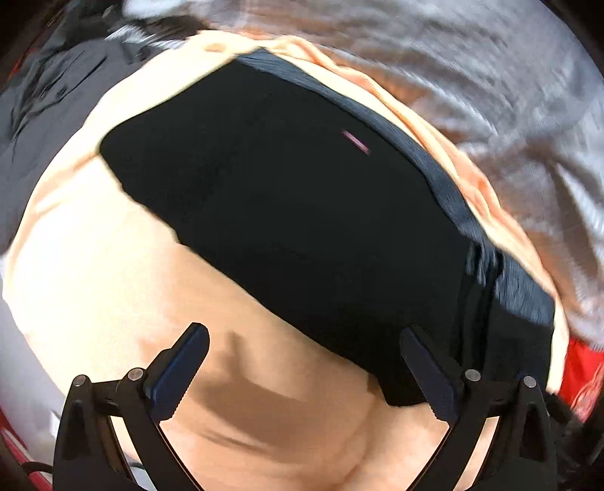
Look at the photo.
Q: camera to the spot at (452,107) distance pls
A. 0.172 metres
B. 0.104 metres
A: A. 0.172 metres
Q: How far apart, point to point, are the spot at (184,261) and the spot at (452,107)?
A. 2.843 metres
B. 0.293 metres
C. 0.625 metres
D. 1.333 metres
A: B. 0.293 metres
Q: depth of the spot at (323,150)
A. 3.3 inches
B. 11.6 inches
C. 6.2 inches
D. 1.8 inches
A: C. 6.2 inches
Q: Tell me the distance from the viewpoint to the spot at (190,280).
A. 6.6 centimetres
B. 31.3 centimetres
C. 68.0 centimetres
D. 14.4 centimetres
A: D. 14.4 centimetres
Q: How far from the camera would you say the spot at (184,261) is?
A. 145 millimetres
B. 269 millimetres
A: A. 145 millimetres
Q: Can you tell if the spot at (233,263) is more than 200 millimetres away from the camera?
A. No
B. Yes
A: A. No
